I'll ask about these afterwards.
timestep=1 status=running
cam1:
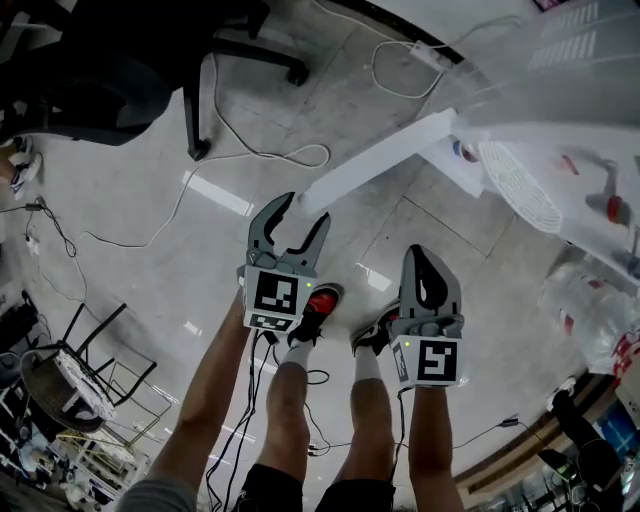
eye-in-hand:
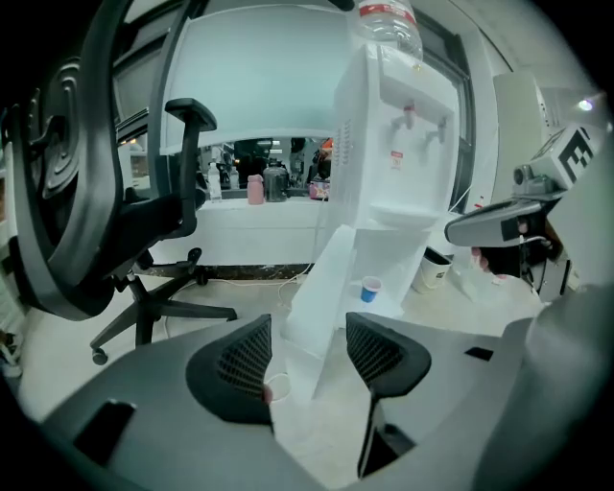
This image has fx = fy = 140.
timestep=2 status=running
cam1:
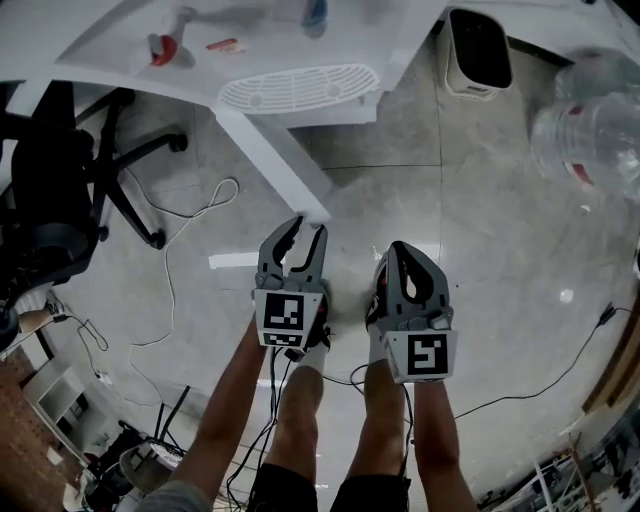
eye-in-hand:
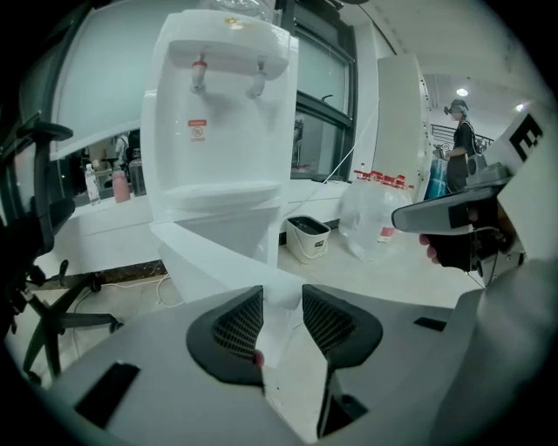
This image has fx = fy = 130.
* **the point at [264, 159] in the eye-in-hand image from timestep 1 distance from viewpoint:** 855mm
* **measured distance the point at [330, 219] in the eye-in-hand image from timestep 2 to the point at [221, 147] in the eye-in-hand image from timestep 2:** 938mm
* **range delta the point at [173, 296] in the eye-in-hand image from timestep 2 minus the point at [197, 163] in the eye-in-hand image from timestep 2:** 202mm
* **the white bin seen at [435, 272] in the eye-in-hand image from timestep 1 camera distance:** 557mm
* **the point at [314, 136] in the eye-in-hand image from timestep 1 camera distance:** 760mm
